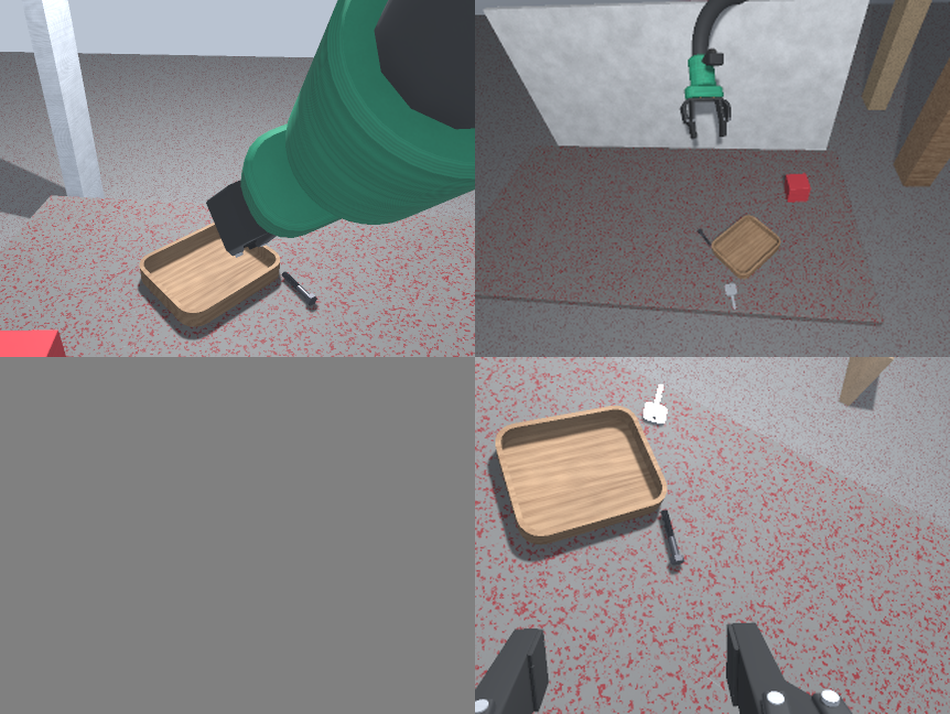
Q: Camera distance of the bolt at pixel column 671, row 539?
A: 422 mm
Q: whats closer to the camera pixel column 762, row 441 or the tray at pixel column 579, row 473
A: the tray at pixel column 579, row 473
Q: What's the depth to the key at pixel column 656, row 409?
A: 483 mm
